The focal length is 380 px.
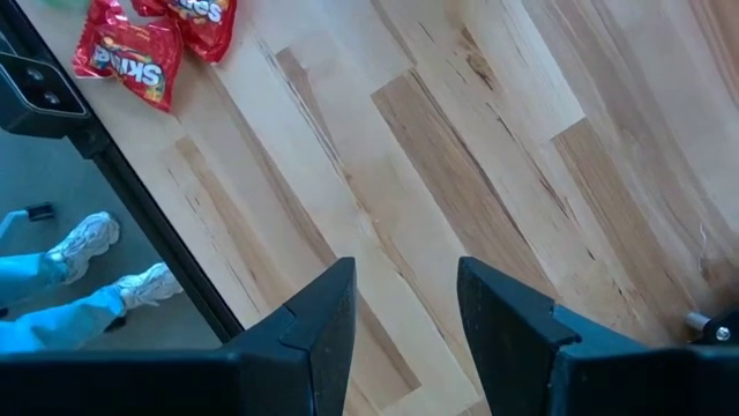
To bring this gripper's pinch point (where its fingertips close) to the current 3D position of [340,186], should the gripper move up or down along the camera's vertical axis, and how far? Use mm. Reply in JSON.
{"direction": "up", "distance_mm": 35}

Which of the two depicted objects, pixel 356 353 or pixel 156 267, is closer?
pixel 356 353

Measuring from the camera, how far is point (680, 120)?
0.285 meters

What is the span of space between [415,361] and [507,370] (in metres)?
0.246

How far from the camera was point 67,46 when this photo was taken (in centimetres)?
27.7

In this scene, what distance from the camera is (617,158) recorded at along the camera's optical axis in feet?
0.943

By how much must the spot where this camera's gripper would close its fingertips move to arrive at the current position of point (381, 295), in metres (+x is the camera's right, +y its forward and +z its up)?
(-0.007, 0.189, -0.051)

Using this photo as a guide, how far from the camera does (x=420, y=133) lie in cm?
28.5

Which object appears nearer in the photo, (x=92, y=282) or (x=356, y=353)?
(x=356, y=353)

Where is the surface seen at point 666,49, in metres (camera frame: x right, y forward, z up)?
(0.219, 0.279, 0.120)

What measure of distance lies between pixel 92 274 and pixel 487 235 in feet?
4.198

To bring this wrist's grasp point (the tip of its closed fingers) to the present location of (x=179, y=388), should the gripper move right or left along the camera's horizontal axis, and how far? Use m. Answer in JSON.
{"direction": "left", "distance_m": 0.029}

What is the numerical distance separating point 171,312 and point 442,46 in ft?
3.905

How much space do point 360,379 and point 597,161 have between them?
0.839ft

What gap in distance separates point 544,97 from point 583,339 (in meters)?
0.262

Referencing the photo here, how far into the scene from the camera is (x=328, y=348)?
6.8cm

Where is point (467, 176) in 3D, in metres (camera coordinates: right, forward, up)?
(0.069, 0.289, 0.024)

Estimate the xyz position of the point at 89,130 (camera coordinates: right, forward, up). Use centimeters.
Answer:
(-21.7, 27.8, 5.8)

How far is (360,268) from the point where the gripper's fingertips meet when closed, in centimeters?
19.0

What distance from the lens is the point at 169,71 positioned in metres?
0.263

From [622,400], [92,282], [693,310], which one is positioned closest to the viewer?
[622,400]

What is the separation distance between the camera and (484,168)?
11.34 inches

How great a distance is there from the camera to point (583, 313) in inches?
11.79

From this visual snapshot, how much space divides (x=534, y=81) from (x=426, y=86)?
8.2 cm

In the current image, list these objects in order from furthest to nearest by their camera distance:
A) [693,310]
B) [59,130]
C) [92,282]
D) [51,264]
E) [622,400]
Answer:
1. [92,282]
2. [51,264]
3. [693,310]
4. [59,130]
5. [622,400]

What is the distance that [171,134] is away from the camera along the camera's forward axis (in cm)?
28.4

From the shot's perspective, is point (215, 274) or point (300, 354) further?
point (215, 274)
